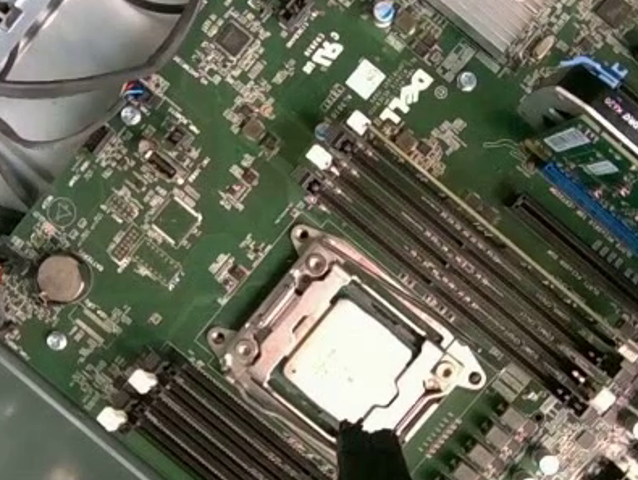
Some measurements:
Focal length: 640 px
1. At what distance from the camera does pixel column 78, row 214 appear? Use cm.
approx. 28.0 centimetres
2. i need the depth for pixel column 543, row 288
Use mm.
approx. 270 millimetres
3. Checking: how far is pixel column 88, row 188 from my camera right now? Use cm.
approx. 27.9 centimetres
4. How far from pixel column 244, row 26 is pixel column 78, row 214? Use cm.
approx. 10.8 centimetres
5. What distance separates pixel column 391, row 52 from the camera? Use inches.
approx. 10.7 inches
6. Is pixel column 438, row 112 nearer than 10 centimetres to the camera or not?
no
